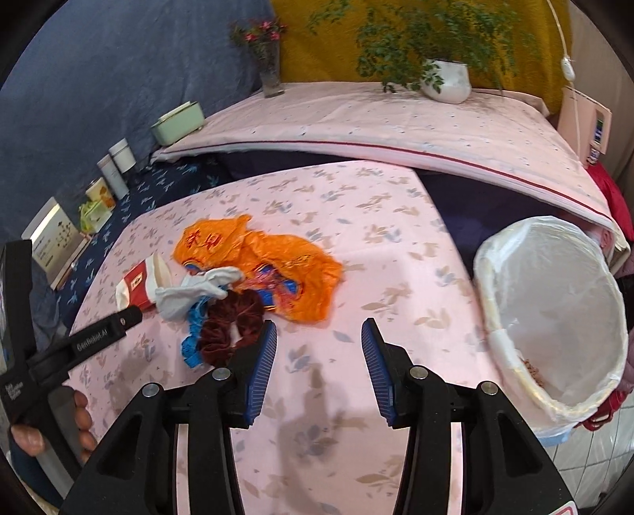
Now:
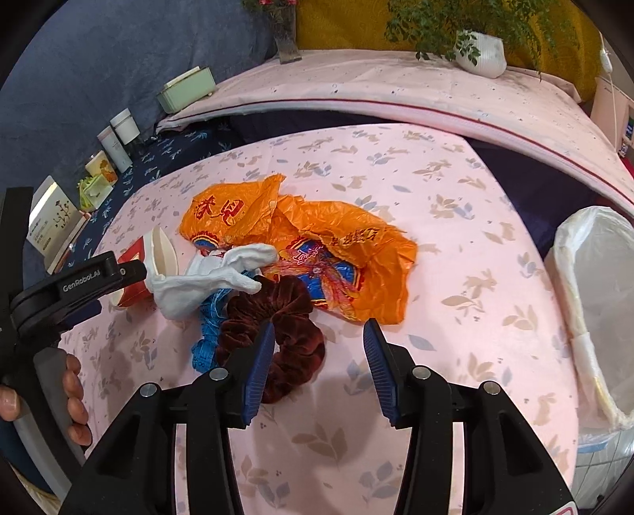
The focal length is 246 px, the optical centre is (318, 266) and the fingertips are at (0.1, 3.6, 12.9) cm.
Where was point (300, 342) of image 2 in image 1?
[253, 333]
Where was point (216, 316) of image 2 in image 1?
[199, 317]
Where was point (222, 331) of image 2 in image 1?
[203, 327]
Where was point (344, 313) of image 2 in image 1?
[285, 315]
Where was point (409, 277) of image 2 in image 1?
[337, 289]
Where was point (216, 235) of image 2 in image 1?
[201, 261]
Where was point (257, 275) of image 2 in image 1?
[229, 289]
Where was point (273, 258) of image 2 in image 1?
[239, 277]
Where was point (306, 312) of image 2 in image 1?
[259, 314]
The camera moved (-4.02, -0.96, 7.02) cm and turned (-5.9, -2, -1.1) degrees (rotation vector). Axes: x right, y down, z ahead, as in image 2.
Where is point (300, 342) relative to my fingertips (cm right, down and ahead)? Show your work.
Match in image 1: (253, 333)
Lens distortion: too large to triangulate
Depth by eye ≈ 14.5 cm
Right of the camera ≈ -1.1 cm
Down from the camera ≈ 4.7 cm
From the fingertips = (right, down, depth) - fingertips = (-1.1, 4.7, 14.5) - (0.1, 3.6, 12.9) = (-1.2, 1.1, 1.6) cm
Between the fingers? maybe
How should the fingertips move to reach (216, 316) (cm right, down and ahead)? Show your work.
Match in image 1: (199, 317)
Lens distortion: too large to triangulate
Depth by eye ≈ 16.0 cm
Right of the camera ≈ -7.1 cm
Down from the camera ≈ 3.5 cm
From the fingertips = (right, down, depth) - fingertips = (-7.1, 3.5, 16.0) - (0.1, 3.6, 12.9) = (-7.2, -0.1, 3.1) cm
Between the fingers? no
